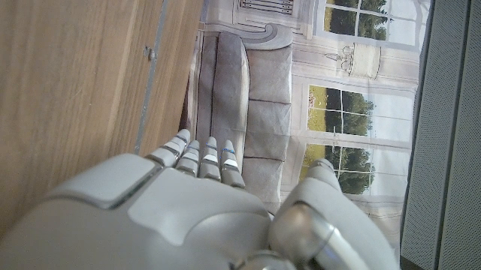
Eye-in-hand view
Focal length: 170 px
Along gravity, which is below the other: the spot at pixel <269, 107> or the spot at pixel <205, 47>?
It's the spot at pixel <205, 47>.
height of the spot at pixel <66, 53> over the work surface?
It's 0.0 centimetres up.
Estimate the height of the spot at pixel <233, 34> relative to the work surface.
Its height is 12.4 centimetres.
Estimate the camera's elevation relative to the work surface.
The camera is at 13.6 centimetres.
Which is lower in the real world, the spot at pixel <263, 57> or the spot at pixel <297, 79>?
It's the spot at pixel <263, 57>.
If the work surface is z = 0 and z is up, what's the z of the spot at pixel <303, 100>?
It's 40.1 centimetres up.
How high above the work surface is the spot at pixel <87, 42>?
It's 0.0 centimetres up.
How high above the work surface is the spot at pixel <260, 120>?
It's 26.4 centimetres up.
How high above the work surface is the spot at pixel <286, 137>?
It's 36.4 centimetres up.
